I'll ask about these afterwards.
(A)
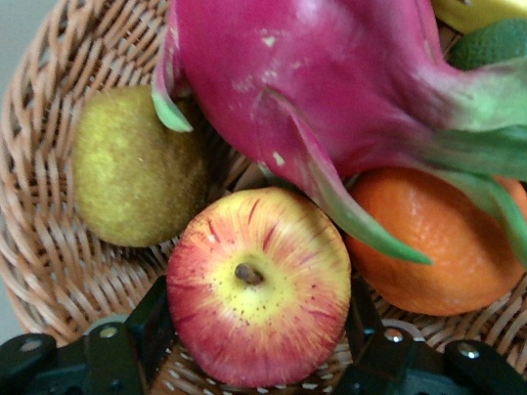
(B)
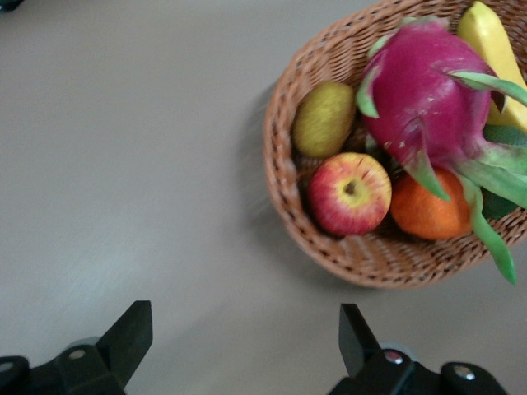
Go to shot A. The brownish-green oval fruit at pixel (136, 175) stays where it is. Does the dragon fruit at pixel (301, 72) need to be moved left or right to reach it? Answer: Left
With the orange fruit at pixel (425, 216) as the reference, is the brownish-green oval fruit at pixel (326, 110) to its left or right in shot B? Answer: Left
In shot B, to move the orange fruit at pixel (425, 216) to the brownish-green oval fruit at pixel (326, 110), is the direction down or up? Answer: Up
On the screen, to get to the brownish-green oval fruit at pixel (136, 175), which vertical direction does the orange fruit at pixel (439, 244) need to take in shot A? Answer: Up
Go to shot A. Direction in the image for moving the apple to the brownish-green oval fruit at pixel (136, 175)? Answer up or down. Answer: Up
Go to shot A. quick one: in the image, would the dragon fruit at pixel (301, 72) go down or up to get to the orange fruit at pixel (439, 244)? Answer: Down
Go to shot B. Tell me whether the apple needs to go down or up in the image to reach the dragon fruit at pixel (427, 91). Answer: Up
